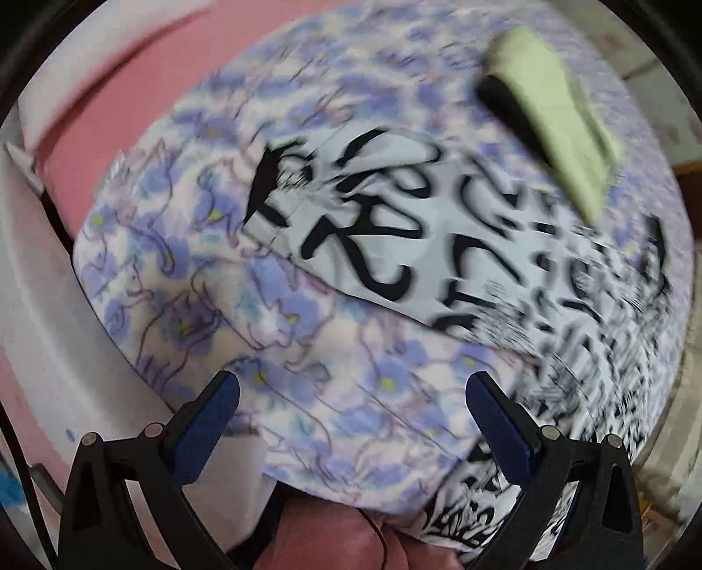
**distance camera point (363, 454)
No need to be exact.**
About 239 millimetres

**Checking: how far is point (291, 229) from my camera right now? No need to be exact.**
About 220 millimetres

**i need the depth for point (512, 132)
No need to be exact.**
About 246 millimetres

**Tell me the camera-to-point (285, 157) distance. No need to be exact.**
About 217 millimetres

